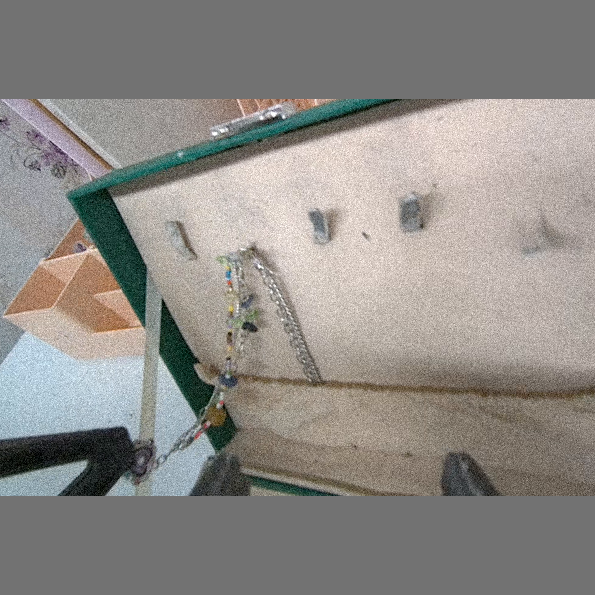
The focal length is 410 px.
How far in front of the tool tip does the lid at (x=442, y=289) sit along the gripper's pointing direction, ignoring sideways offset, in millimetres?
approximately 75 mm
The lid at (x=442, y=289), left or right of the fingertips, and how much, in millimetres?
right: 41 mm
